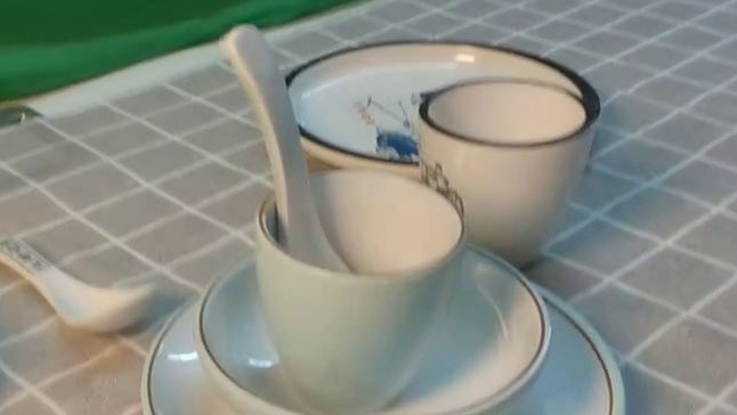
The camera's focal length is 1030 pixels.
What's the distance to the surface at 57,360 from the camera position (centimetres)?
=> 42.8
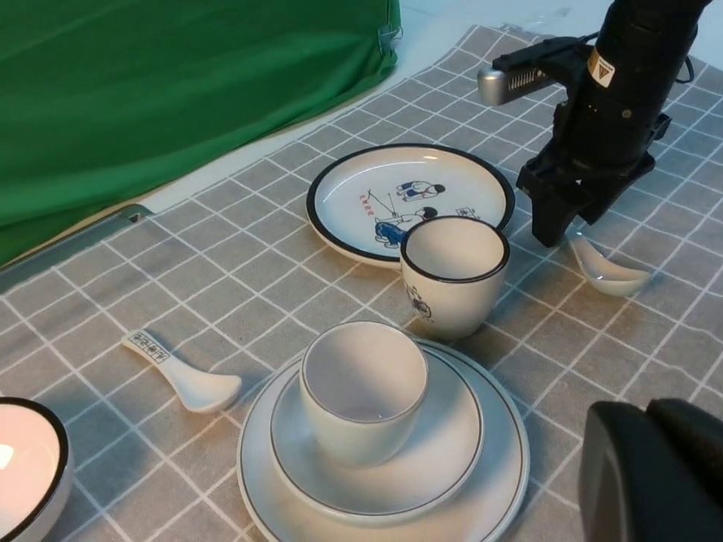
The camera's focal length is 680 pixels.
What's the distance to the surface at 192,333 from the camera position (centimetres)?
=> 53.4
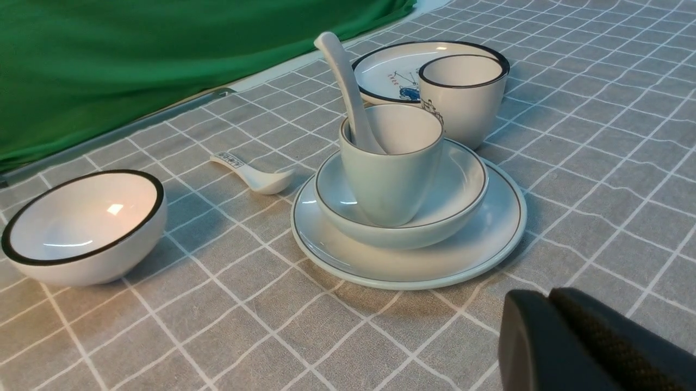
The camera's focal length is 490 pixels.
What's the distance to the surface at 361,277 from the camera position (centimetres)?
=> 33.1
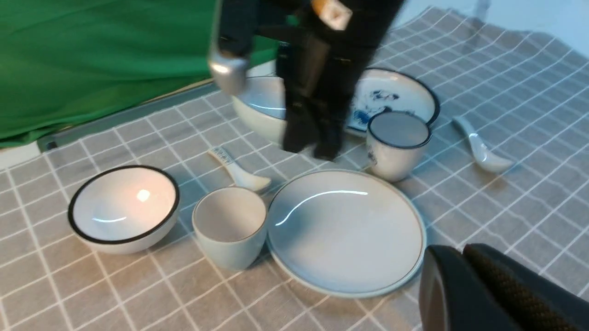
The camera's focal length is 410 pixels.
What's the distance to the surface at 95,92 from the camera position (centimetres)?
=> 61.4
